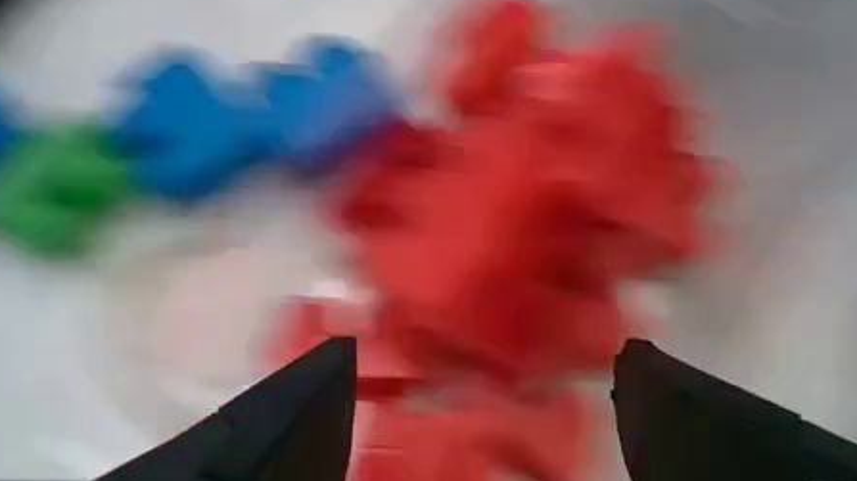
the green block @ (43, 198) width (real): 0.060 m.
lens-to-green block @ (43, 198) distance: 0.271 m.
